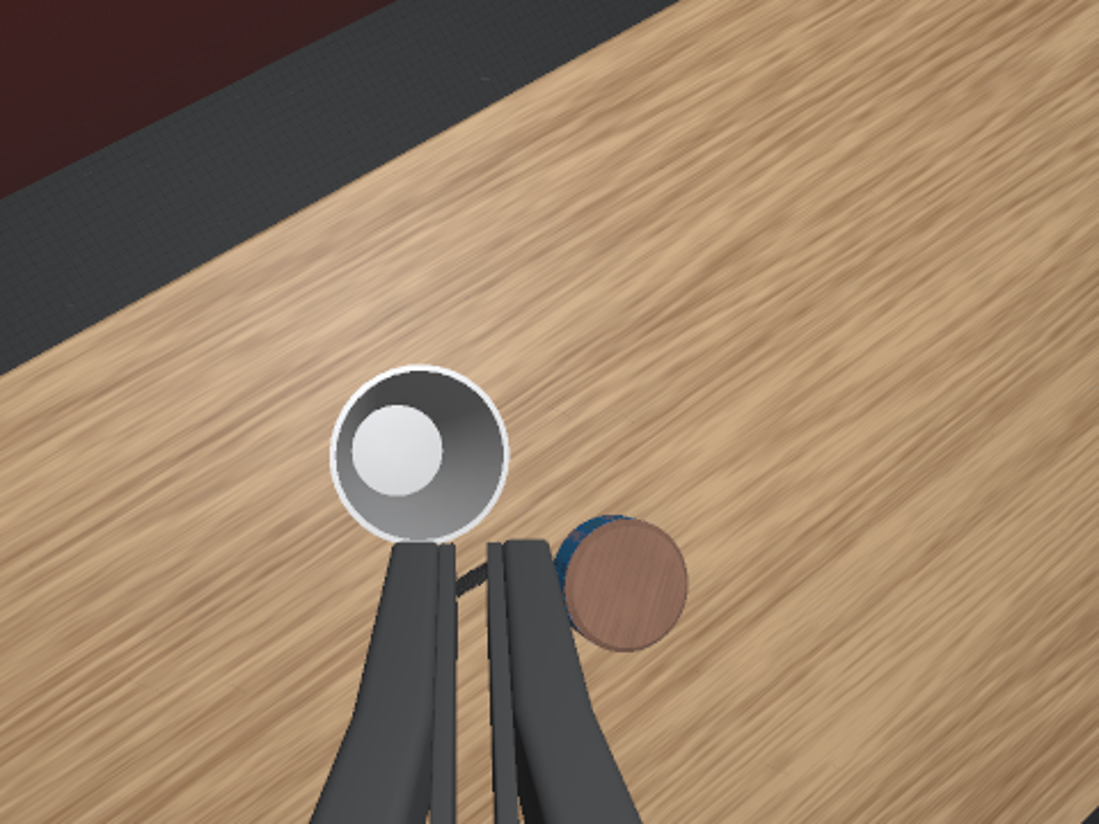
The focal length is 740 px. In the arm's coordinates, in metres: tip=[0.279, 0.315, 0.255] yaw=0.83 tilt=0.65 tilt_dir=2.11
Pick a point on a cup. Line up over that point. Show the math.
Cup: pixel (420, 454)
Going straight down, the gripper lands at: (343, 464)
Error right in the image: about 0.051 m
Error up in the image: about 0.002 m
Image right, in the arm's axes = (cos(yaw), sin(yaw)) = (cos(0.83), sin(0.83)) = (0.675, 0.738)
Image up, in the arm's axes = (-sin(yaw), cos(yaw)) = (-0.738, 0.675)
Move = error right * image right + error up * image up = 0.051 * (0.675, 0.738) + 0.002 * (-0.738, 0.675) = (0.033, 0.039) m
Goal = tip + move = (0.279, 0.315) + (0.033, 0.039) = (0.312, 0.354) m
Distance to move = sqrt(0.033^2 + 0.039^2) = 0.051 m
Lined up to begin with (within 0.02 m)? 0.051 >= 0.02, so no
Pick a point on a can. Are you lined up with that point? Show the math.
Can: pixel (621, 582)
Going straight down, the gripper lands at: (343, 464)
Error right in the image: about 0.173 m
Error up in the image: about -0.081 m
Image right, in the arm's axes = (cos(yaw), sin(yaw)) = (cos(0.83), sin(0.83)) = (0.675, 0.738)
Image up, in the arm's axes = (-sin(yaw), cos(yaw)) = (-0.738, 0.675)
Move = error right * image right + error up * image up = 0.173 * (0.675, 0.738) + (-0.081) * (-0.738, 0.675) = (0.177, 0.073) m
Goal = tip + move = (0.279, 0.315) + (0.177, 0.073) = (0.456, 0.388) m
Distance to move = sqrt(0.177^2 + 0.073^2) = 0.191 m
Lined up (within 0.02 m)? 0.191 >= 0.02, so no
